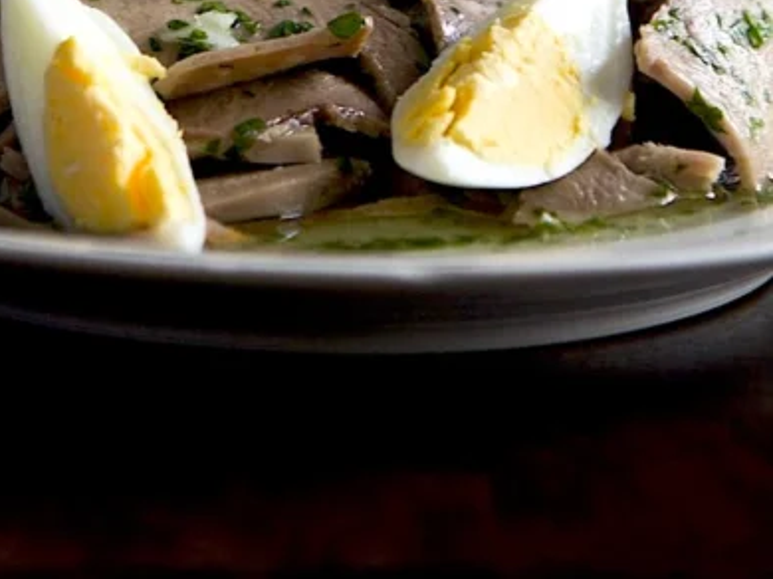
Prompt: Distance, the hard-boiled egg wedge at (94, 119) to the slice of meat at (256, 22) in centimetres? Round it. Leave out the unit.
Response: 5

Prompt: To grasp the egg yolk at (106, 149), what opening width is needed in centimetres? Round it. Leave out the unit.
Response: 2

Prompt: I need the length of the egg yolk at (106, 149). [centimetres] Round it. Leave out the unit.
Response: 3

